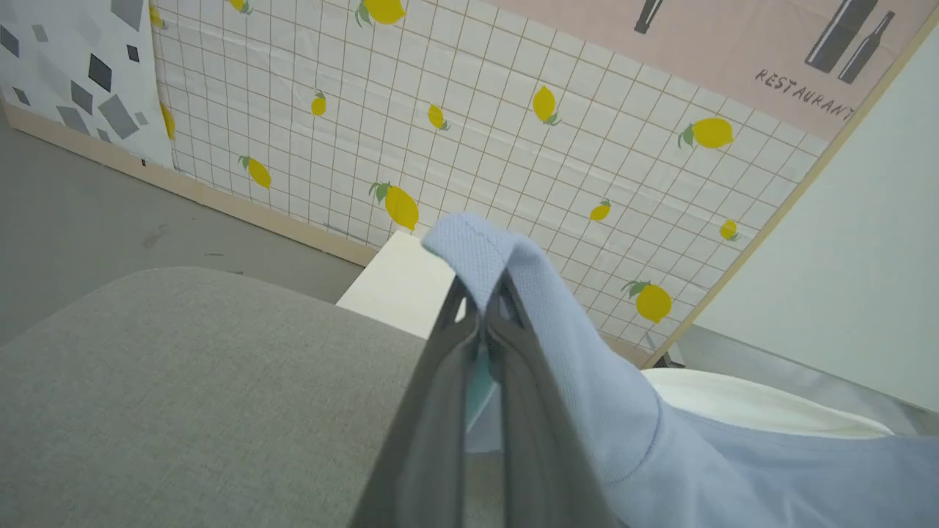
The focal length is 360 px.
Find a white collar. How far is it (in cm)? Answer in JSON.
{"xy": [747, 403], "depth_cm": 24.2}
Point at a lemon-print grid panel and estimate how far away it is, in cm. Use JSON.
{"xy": [513, 147], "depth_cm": 68.6}
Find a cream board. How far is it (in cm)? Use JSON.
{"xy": [400, 281], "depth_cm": 71.1}
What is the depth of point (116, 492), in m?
0.169
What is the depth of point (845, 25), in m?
0.499
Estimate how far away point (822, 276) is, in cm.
86.5
